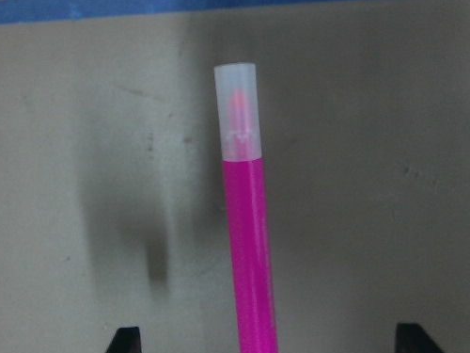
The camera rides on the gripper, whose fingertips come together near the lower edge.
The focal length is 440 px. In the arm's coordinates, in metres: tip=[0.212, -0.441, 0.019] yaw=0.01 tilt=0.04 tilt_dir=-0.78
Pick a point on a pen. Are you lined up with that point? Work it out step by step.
Pen: pixel (234, 79)
Where the gripper would land: (262, 320)
Gap right in the image ≈ -0.009 m
Gap up in the image ≈ 0.094 m
Image right, in the arm's axes = (cos(yaw), sin(yaw)) = (cos(0.01), sin(0.01)) = (1.000, 0.010)
Image up, in the arm's axes = (-sin(yaw), cos(yaw)) = (-0.010, 1.000)
Move = gap right × image right + gap up × image up = -0.009 × (1.000, 0.010) + 0.094 × (-0.010, 1.000) = (-0.010, 0.094) m
Target = tip + move = (0.212, -0.441) + (-0.010, 0.094) = (0.202, -0.347) m
Distance to move = √((-0.010)² + 0.094²) = 0.095 m
Lined up (within 0.02 m)? 0.095 ≥ 0.02, so no
